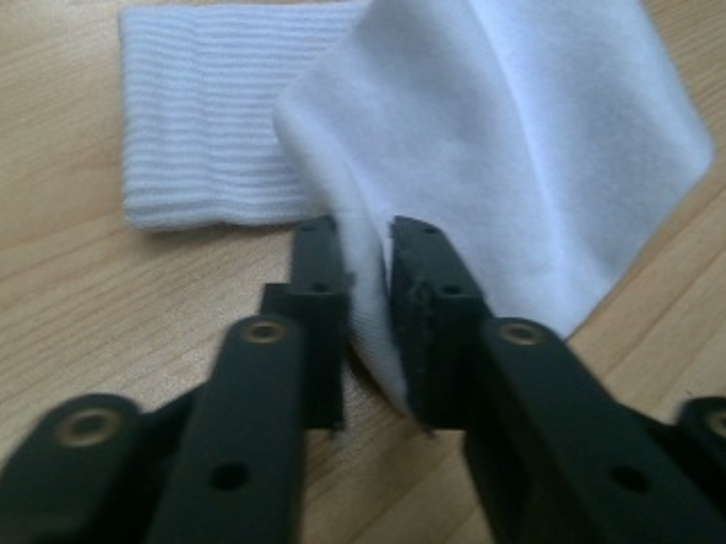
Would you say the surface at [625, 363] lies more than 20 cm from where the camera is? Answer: no
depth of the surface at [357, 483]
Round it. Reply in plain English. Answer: Seen from the camera, the surface at [357, 483] lies at a depth of 10 cm.
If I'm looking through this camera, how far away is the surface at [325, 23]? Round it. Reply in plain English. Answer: The camera sees the surface at [325, 23] at a depth of 14 cm.
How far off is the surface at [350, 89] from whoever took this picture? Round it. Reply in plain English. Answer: The z-distance from the camera to the surface at [350, 89] is 11 cm.
